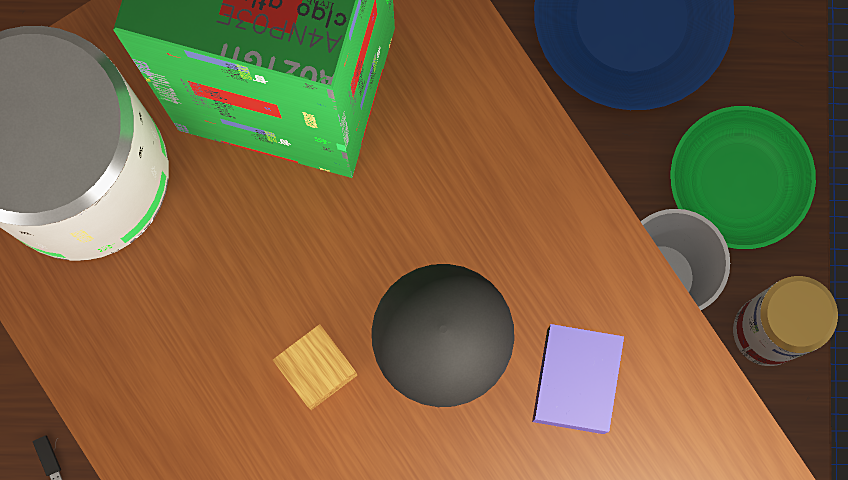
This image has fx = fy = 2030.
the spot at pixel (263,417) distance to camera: 0.83 meters.
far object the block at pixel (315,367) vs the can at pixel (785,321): The can.
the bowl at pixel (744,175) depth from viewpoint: 1.53 meters.
